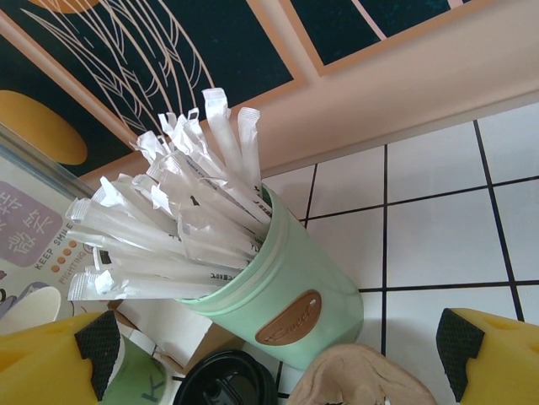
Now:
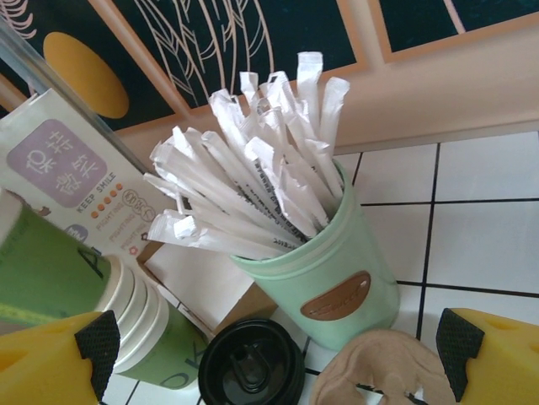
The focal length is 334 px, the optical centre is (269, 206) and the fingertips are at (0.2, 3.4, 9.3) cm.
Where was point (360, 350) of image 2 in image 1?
[324, 368]
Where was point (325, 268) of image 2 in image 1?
[267, 295]
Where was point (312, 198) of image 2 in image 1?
[225, 234]
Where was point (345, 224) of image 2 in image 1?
[278, 249]
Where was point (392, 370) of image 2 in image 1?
[361, 383]
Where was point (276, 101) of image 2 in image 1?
[180, 143]
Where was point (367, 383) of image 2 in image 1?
[336, 401]
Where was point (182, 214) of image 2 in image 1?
[99, 270]
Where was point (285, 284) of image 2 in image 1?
[233, 316]
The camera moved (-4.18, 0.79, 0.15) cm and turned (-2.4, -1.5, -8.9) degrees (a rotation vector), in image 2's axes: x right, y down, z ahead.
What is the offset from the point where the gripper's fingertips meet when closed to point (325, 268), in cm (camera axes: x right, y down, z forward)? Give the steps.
Same point in image 1: (267, 295)
Lens distortion: small
With the camera's turn undone = (267, 295) rotated by (2.4, 1.5, 8.9) degrees = (263, 280)
Disparity in x = 263 - 325 = -62 px
Pixels from centre = 263 - 269 = -6 px
Depth = (focal length * move right - pixels from centre * move ahead) / disparity = (334 * (-4.18) - (-6) * 0.15) / (-62) = (-1396.12 - (-0.9)) / (-62) = -1395.22 / (-62) = 22.5 cm
Right of the camera = (x - centre x) * depth / focal length = (325 - 269) * 22.5 / 334 = 3.8 cm
Down from the camera = (y - centre y) * depth / focal length = (268 - 206) * 22.5 / 334 = 4.2 cm
From the fingertips = (right, down, depth) - fingertips = (3.8, 4.2, 22.5) - (0.2, 3.4, 9.3) = (3.6, 0.8, 13.2) cm
Between the fingers? no
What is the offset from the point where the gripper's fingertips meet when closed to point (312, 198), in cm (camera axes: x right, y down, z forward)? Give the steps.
Same point in image 1: (225, 234)
Lens distortion: small
With the camera's turn undone = (225, 234) rotated by (2.4, 1.5, 8.9) degrees = (231, 214)
Disparity in x = 231 - 312 = -81 px
Pixels from centre = 231 - 269 = -38 px
Depth = (focal length * move right - pixels from centre * move ahead) / disparity = (334 * (-4.18) - (-38) * 0.15) / (-81) = (-1396.12 - (-5.7)) / (-81) = -1390.42 / (-81) = 17.2 cm
Right of the camera = (x - centre x) * depth / focal length = (312 - 269) * 17.2 / 334 = 2.2 cm
Down from the camera = (y - centre y) * depth / focal length = (198 - 206) * 17.2 / 334 = -0.4 cm
From the fingertips = (right, down, depth) - fingertips = (2.2, -0.4, 17.2) - (0.2, 3.4, 9.3) = (2.0, -3.8, 7.9) cm
Between the fingers? no
